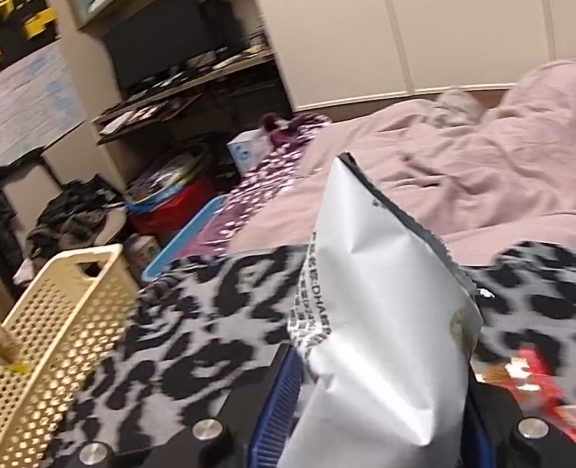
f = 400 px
The camera sees the spot at pixel (376,135) at a depth of 0.91 meters.
The depth of the spot at pixel (187,142) is 2.24 meters.
Seen from the camera, the spot at pixel (139,142) lies at a depth of 2.47 meters.
distance from the spot at pixel (139,142) to the spot at pixel (136,99) is roughly 0.53 meters
The camera depth at the spot at pixel (125,59) is 2.01 meters.
The real-world distance between the spot at pixel (237,355) and the spot at pixel (376,135) is approximately 0.74 meters.
The estimated depth of the spot at pixel (237,355) from the camera is 0.29 meters.
